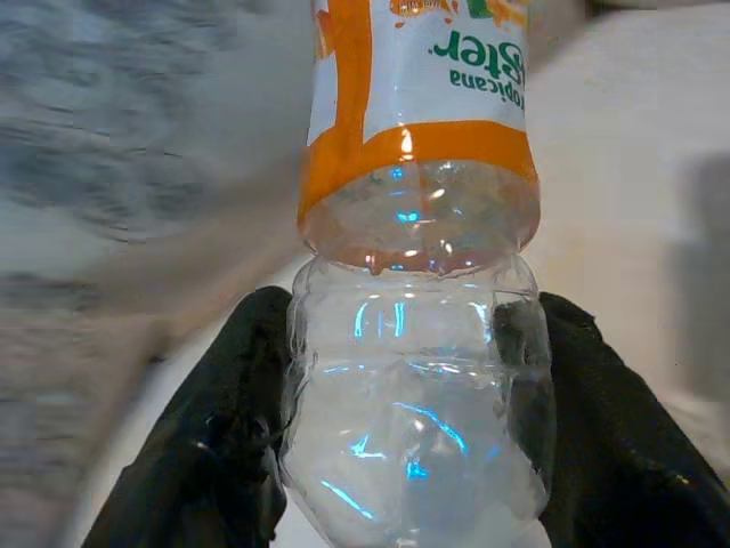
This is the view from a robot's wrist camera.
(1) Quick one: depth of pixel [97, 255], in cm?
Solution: 35.0
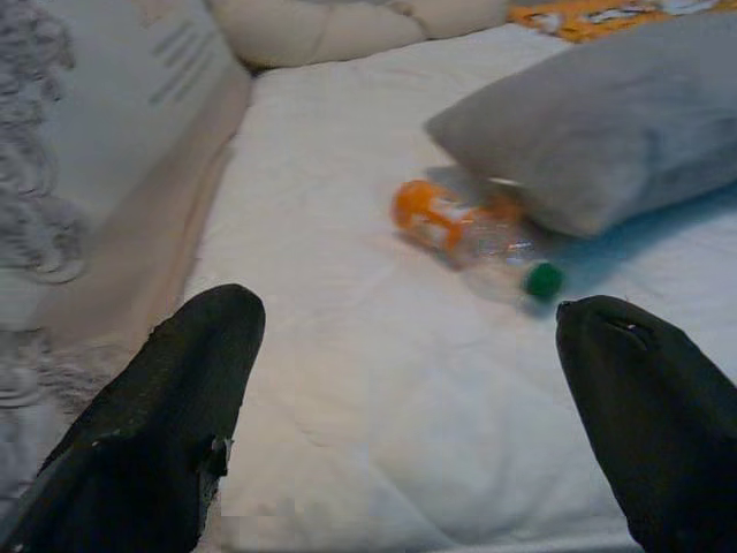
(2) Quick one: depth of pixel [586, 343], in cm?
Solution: 8.9
